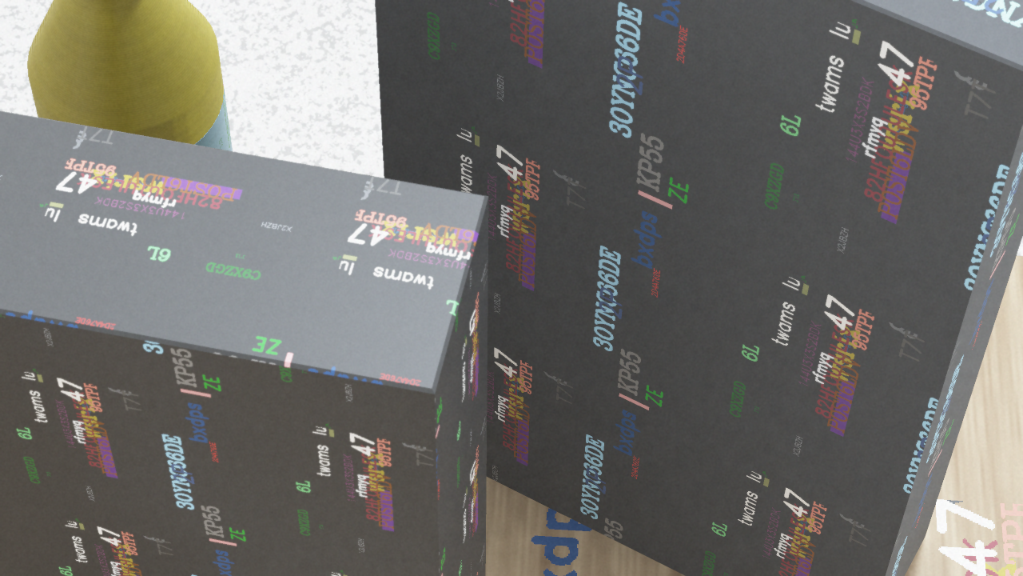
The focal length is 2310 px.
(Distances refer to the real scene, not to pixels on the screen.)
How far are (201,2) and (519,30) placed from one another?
1.295m

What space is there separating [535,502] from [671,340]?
141 mm

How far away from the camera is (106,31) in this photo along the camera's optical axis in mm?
719

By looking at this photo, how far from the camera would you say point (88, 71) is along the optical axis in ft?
2.383

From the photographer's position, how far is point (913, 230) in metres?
0.595

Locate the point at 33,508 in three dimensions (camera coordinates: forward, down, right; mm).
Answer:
(572, 54, -118)

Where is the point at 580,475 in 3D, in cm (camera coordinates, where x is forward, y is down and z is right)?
(78.2, 6.3, 2.3)

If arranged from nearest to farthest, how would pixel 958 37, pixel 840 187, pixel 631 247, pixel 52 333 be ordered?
pixel 52 333 → pixel 958 37 → pixel 840 187 → pixel 631 247

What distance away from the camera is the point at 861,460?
68.6 centimetres

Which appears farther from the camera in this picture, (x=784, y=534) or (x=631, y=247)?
(x=784, y=534)

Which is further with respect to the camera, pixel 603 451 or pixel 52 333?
pixel 603 451

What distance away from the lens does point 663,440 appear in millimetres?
736

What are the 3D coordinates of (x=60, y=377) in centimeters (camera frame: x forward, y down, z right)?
(51.7, 2.0, -10.1)

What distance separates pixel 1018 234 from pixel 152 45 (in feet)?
0.897

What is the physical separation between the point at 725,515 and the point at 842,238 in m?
0.165

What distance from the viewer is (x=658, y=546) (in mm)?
790

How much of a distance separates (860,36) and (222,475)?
183 mm

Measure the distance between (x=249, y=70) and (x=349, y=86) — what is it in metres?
0.081

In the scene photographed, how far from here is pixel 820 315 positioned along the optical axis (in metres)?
0.643

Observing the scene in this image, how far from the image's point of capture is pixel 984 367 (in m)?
0.848

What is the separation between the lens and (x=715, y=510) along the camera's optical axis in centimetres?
75.2

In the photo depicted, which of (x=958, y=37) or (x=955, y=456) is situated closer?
(x=958, y=37)

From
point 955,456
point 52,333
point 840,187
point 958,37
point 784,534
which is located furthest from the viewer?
point 955,456
